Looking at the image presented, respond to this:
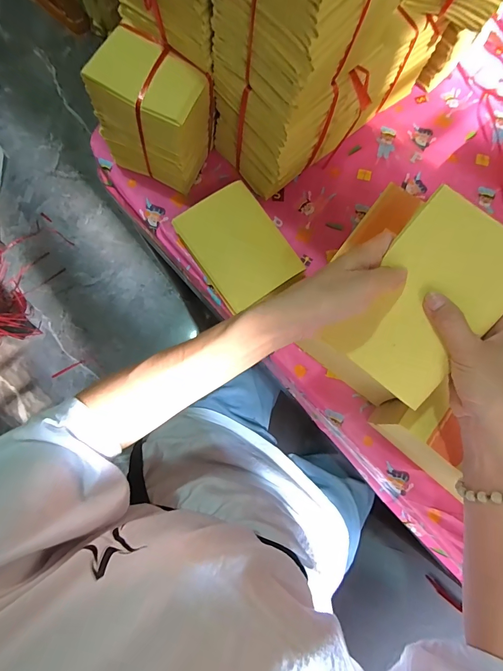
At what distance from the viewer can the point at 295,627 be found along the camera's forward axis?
0.228m

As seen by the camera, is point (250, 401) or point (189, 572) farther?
point (250, 401)

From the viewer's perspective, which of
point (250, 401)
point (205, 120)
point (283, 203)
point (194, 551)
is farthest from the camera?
point (250, 401)

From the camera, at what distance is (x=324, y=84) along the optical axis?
14.40 inches

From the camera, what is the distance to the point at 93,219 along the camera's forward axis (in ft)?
4.191

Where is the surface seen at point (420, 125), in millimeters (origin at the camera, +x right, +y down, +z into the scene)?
(275, -343, 564)

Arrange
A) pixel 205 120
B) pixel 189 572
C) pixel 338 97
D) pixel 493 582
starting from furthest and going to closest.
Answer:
1. pixel 205 120
2. pixel 338 97
3. pixel 493 582
4. pixel 189 572

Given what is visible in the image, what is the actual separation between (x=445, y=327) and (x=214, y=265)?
0.992 ft

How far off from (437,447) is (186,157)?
1.485 feet

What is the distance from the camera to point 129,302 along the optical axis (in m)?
1.241

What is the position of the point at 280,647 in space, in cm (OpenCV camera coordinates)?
(1.7, 18.7, 20.8)

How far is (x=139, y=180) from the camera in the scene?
0.514 m

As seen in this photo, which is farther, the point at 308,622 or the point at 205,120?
the point at 205,120

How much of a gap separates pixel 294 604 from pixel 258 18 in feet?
1.560

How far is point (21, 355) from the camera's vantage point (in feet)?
3.858

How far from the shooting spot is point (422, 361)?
30.6 centimetres

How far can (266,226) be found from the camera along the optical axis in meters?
0.480

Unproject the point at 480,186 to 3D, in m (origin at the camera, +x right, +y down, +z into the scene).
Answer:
(0.360, -0.234, 0.545)

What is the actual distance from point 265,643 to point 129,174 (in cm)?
55.6

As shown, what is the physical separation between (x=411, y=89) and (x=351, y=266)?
504 millimetres

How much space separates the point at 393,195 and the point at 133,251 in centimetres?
103.0

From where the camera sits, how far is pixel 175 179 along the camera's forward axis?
0.479 m
